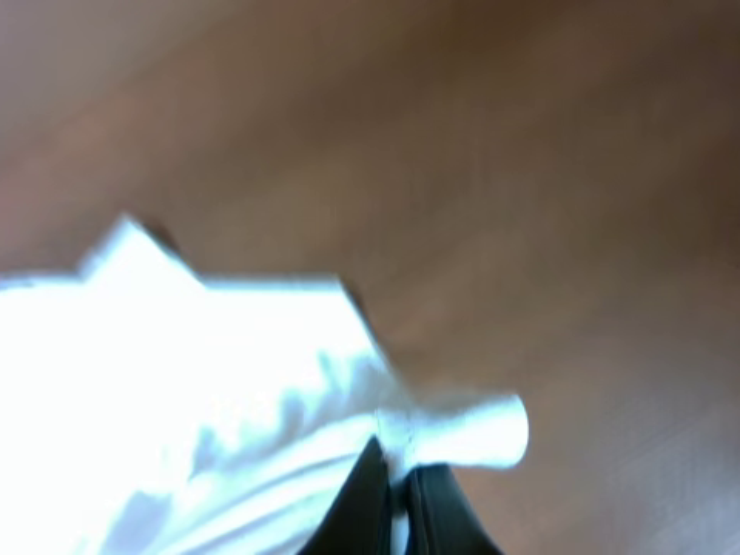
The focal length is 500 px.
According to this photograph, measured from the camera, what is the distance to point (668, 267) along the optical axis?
0.331 metres

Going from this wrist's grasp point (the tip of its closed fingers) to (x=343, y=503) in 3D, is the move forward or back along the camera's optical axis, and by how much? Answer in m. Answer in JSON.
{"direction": "back", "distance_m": 0.029}

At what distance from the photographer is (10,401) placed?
0.357 metres

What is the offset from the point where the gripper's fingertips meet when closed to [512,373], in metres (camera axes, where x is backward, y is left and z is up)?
(-0.236, -0.091, -0.030)

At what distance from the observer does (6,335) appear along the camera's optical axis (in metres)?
0.363

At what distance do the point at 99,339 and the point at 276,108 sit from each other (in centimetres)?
20.6

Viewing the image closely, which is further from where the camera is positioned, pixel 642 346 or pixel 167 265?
pixel 167 265

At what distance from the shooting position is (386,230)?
0.351 metres

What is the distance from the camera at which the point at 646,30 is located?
0.355 m

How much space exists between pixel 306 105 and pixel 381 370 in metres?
0.199

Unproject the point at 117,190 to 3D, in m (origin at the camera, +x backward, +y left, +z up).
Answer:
(-0.371, 0.182, 0.063)

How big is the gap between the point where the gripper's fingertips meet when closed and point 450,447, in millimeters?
251

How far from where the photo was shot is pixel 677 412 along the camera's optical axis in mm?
318

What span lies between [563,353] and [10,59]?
1.319 feet

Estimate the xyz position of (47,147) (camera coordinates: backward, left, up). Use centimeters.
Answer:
(-38.0, 23.8, 9.6)

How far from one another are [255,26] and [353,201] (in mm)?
156

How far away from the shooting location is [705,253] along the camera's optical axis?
0.330 m

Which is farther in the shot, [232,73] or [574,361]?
[232,73]

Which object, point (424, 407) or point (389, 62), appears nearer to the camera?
point (424, 407)

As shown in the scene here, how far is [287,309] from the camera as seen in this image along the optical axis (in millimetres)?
350

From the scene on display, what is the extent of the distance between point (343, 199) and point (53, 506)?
28.5 centimetres

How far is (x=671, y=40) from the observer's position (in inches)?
13.86

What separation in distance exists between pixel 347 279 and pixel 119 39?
23.0 cm

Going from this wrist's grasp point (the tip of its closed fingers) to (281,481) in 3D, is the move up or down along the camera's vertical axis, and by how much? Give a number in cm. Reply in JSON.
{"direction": "down", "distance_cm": 10.1}

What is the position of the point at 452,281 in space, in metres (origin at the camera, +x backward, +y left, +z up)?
(-0.343, -0.057, -0.003)
